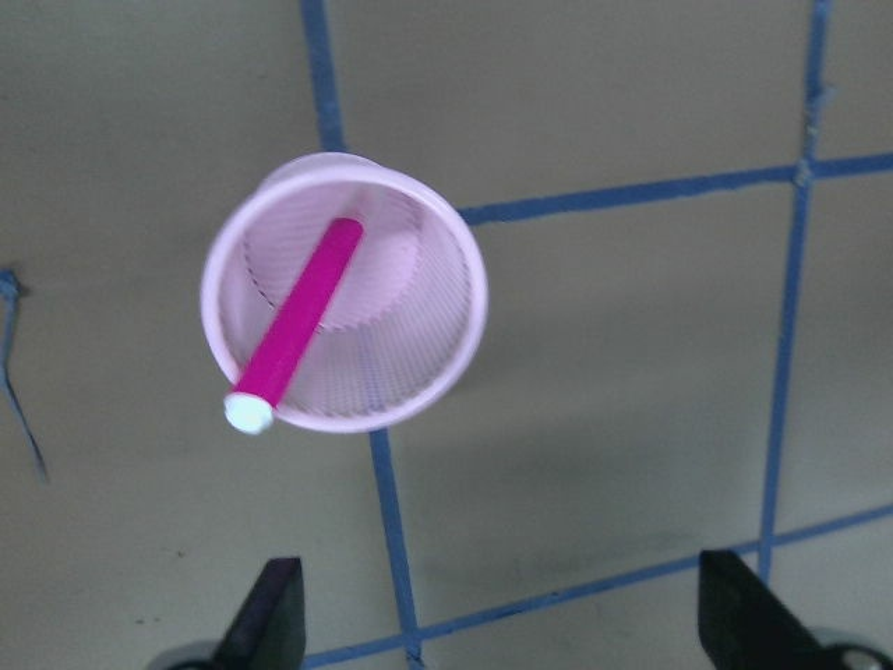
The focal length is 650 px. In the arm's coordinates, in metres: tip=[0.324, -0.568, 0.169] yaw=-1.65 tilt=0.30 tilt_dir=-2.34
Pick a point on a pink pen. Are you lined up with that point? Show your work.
Pink pen: pixel (265, 380)
Spot straight below the gripper: (389, 352)
Offset right in the picture ≈ -0.055 m
Offset up in the picture ≈ 0.030 m, after correcting for the viewing angle (in raw pixels, the point is below the landing spot)
Picture right, in the arm's axes = (cos(yaw), sin(yaw)) = (cos(-1.65), sin(-1.65)) = (-0.079, -0.997)
Picture up, in the arm's axes = (-sin(yaw), cos(yaw)) = (0.997, -0.079)
Move = offset right × picture right + offset up × picture up = -0.055 × (-0.079, -0.997) + 0.030 × (0.997, -0.079) = (0.034, 0.052) m
Target = tip + move = (0.324, -0.568) + (0.034, 0.052) = (0.358, -0.516) m
Length of the move = √(0.034² + 0.052²) = 0.062 m
Lined up (within 0.02 m)? 0.062 ≥ 0.02, so no
